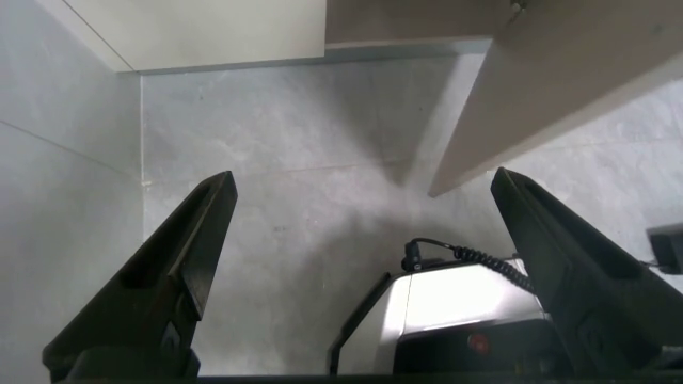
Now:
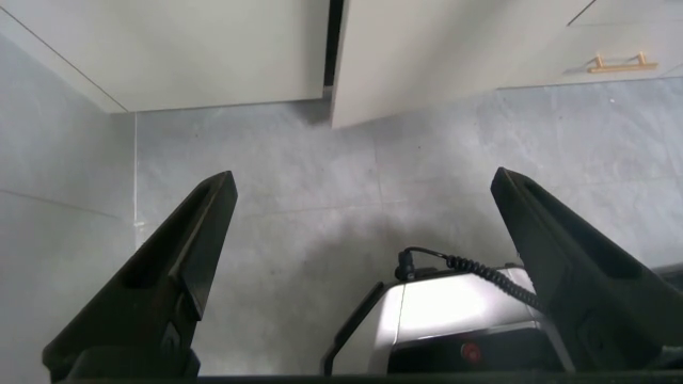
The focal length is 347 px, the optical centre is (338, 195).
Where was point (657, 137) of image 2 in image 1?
[663, 98]
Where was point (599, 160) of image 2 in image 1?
[602, 121]
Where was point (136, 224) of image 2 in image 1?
[143, 183]
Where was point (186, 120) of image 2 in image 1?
[191, 83]
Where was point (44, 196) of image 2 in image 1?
[55, 141]
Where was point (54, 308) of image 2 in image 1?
[68, 249]
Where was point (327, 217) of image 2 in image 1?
[330, 176]
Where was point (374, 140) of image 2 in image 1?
[376, 102]
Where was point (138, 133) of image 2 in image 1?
[144, 96]
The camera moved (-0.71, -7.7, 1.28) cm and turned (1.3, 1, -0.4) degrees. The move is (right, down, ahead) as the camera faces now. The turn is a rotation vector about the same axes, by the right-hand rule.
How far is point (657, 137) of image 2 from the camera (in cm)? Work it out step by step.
In image 1: (663, 98)
Lens distortion: too large to triangulate
Estimated depth ≈ 93.6 cm
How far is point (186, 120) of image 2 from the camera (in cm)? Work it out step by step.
In image 1: (191, 83)
Lens distortion: small
With the camera's turn undone = (191, 83) rotated by (-1.3, -1, 0.4) degrees = (186, 90)
Parallax in y = 90 − 120 = -30 px
Pixels from centre = 90 − 195 = -105 px
Depth = (focal length × move down − pixels from centre × move ahead) / parallax = (347 × (-7.7) − (-105) × 1.28) / (-30) = (-2671.9 − (-134.4)) / (-30) = -2537.5 / (-30) = 84.6 cm
